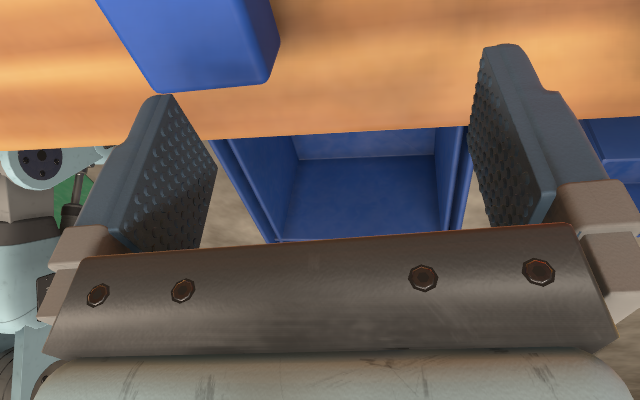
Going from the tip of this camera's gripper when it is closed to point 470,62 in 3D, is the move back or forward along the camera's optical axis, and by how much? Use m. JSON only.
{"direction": "forward", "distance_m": 0.026}

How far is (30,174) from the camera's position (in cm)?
68.0

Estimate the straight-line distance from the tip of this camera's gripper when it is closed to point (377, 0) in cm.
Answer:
5.1

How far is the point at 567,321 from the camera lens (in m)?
0.055

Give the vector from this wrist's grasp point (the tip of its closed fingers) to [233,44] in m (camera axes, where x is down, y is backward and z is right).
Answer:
(-0.025, 0.001, -0.032)

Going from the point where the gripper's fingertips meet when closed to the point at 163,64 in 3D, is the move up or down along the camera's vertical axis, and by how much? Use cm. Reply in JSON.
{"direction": "up", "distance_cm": 2.1}

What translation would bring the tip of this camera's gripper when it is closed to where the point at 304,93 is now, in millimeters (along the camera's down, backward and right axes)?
(-22, -48, -10)

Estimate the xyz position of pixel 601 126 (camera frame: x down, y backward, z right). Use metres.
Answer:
(-0.192, -0.978, 0.734)

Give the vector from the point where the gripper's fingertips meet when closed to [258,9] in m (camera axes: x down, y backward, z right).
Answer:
(-0.038, -0.001, -0.024)

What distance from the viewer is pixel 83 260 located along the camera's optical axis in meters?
0.078

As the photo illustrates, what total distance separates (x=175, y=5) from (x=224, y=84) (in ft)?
0.100

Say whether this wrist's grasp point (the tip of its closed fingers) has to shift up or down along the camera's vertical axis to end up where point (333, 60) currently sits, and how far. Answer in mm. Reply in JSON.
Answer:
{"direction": "up", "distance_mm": 32}

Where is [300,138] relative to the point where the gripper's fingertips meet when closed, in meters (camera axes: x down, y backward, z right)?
(-0.180, -1.139, -0.068)

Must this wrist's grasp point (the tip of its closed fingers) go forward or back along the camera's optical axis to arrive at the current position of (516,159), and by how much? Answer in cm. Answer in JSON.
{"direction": "back", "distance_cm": 4.1}

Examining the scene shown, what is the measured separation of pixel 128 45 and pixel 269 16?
0.168 feet

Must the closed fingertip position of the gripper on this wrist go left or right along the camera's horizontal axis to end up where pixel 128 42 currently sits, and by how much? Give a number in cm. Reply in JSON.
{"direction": "left", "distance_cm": 7.0}

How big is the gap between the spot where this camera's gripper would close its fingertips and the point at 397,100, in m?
0.059

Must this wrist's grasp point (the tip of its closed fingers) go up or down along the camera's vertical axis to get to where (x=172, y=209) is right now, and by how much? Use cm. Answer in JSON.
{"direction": "down", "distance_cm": 3.1}

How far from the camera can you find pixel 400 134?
119.9 cm

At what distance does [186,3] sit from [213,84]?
1.18 inches
